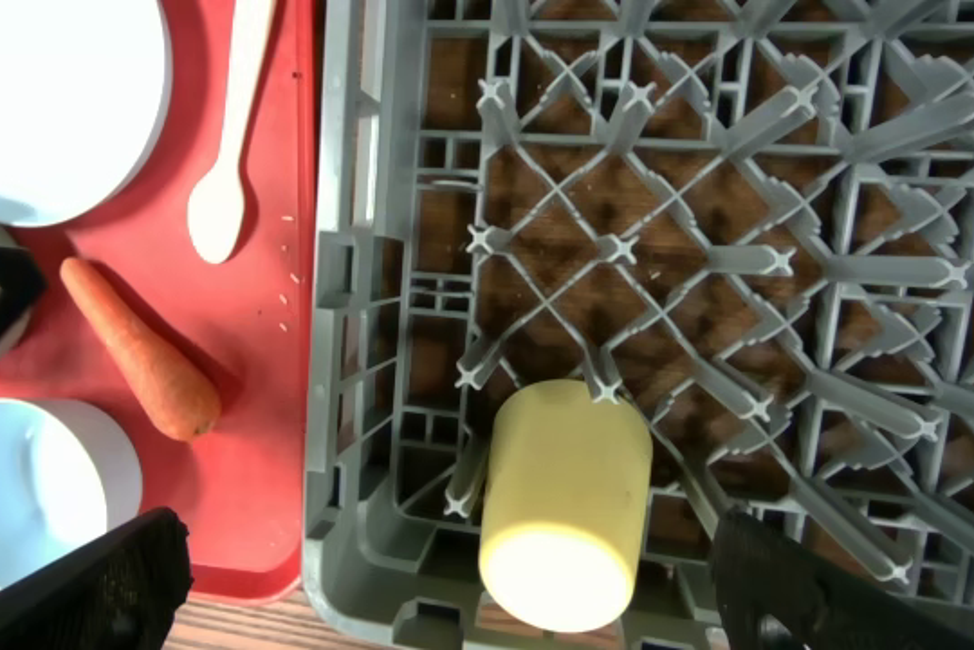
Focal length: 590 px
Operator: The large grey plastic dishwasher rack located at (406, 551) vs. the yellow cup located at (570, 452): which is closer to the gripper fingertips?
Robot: The yellow cup.
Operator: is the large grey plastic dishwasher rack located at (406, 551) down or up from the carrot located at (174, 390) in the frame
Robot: Down.
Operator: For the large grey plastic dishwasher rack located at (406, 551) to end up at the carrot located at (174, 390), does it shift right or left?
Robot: Left.
